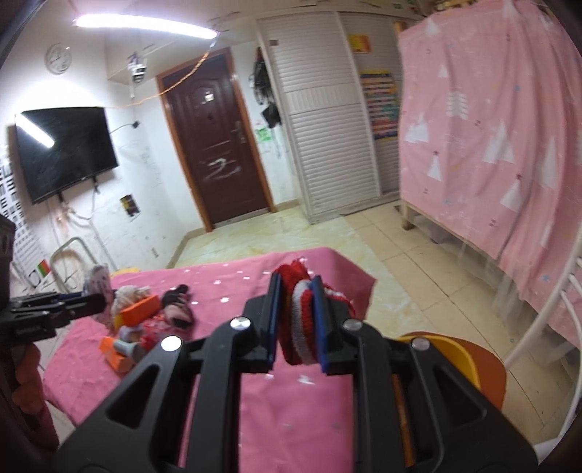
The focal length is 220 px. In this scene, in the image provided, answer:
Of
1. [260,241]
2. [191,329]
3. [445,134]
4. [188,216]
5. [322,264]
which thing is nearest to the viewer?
[191,329]

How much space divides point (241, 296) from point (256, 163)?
7.479ft

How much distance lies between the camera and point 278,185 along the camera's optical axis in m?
2.57

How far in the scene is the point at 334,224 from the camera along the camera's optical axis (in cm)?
204.0

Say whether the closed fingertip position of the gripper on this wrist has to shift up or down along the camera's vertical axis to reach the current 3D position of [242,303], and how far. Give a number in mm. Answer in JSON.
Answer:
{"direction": "down", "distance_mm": 67}

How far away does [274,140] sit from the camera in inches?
91.43

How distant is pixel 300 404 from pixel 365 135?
207.6cm

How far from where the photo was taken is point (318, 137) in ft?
5.93

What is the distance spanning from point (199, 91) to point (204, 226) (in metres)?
1.63

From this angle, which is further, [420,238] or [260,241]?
[260,241]

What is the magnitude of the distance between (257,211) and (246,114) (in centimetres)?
115.7

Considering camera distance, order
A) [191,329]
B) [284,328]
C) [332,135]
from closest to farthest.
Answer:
[284,328] < [191,329] < [332,135]

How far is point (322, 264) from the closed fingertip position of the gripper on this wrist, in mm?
208

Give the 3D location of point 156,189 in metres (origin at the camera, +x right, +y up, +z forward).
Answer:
(-1.517, 0.435, 2.092)

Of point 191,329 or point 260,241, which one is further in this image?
point 260,241

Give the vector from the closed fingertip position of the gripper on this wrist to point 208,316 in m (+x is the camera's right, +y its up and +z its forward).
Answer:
(-0.124, -0.087, 0.157)

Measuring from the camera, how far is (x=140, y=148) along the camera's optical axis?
72.78 inches

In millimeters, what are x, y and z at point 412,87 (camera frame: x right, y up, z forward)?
(776, 935, 1111)

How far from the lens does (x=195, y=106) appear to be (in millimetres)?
2073

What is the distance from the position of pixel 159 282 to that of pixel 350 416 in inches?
16.37

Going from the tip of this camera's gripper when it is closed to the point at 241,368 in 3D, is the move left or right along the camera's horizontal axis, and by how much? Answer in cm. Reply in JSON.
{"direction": "left", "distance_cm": 2.0}

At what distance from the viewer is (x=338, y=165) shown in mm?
1936

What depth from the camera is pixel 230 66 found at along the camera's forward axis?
6.181 feet

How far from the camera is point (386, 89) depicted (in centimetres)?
172.5

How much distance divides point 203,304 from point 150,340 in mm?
111

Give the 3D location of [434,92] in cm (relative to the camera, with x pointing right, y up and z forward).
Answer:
(82.1, 80.9, 94.4)
